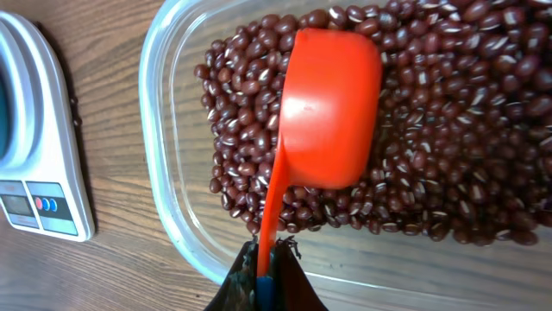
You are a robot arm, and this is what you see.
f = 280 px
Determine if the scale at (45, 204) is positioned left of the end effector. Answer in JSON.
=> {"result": true}
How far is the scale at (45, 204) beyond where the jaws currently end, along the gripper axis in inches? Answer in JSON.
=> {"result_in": 6.2}
